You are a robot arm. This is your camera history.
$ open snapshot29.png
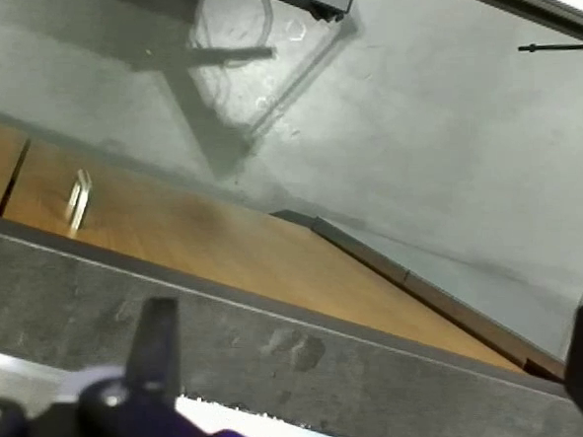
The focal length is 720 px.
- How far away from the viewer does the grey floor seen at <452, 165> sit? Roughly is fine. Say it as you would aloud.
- one hundred forty-three centimetres
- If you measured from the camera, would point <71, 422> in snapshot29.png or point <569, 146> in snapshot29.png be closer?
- point <71, 422> in snapshot29.png
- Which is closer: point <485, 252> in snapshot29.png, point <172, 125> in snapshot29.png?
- point <172, 125> in snapshot29.png
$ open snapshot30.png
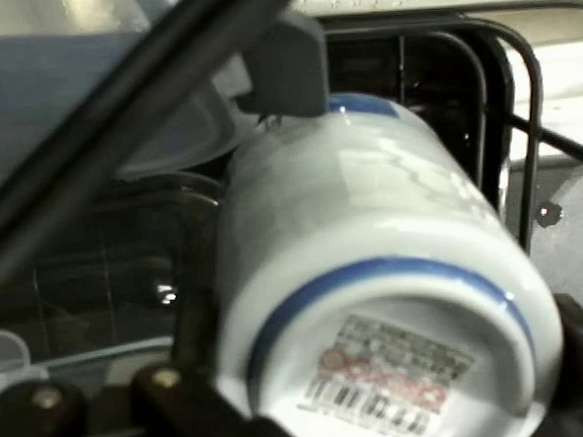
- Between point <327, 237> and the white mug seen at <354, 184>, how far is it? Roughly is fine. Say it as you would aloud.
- two centimetres
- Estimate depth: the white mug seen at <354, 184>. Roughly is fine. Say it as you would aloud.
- fifteen centimetres
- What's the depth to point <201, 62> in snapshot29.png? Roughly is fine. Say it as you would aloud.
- one hundred twenty-five centimetres
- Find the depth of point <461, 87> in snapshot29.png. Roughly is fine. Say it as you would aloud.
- one hundred forty centimetres
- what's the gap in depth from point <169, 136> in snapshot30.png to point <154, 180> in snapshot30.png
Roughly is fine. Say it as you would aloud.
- four centimetres
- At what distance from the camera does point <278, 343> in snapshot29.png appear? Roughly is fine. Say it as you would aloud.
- thirty-eight centimetres
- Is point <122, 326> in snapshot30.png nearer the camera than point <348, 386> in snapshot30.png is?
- no
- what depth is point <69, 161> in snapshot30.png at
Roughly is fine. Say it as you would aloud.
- ten centimetres
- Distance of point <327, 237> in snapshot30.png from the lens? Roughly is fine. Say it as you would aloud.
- fourteen centimetres
